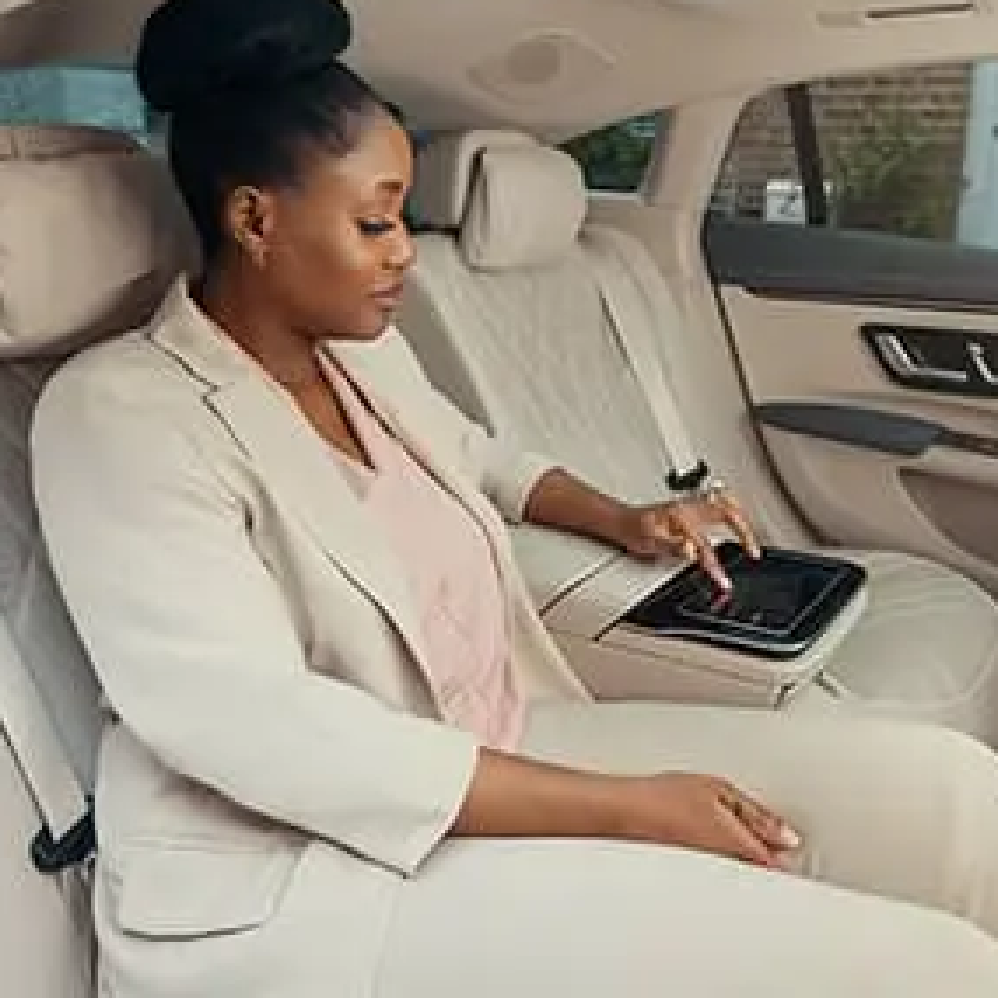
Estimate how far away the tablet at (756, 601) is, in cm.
179.0
